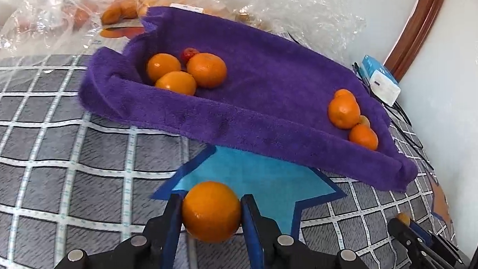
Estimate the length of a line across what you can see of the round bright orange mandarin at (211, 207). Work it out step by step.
Physical size ≈ 3.3 cm
Edges: (211, 181), (211, 243)
Size in pixels = 243 - 181 = 62 px
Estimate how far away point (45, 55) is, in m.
0.178
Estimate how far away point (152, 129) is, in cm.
16.8
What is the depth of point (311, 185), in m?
0.175
